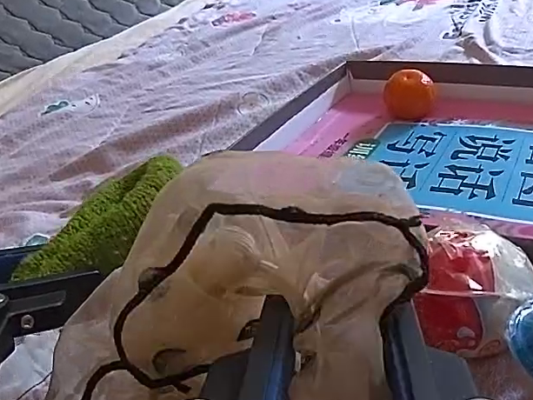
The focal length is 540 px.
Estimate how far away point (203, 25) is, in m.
0.77
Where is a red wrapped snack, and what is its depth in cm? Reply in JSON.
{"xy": [464, 291], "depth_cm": 17.7}
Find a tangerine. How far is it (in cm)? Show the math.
Position in the image: (409, 94)
Endpoints: (383, 94), (436, 94)
Apparent span = 436 - 383 = 53 px
Physical span ≈ 4.2 cm
Depth = focal length · physical span / apparent span = 540 · 4.2 / 53 = 42.8 cm
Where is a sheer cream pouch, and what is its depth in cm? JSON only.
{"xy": [260, 252], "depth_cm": 10.6}
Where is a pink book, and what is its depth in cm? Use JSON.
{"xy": [521, 163], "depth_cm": 33.2}
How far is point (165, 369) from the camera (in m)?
0.11
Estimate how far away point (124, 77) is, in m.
0.60
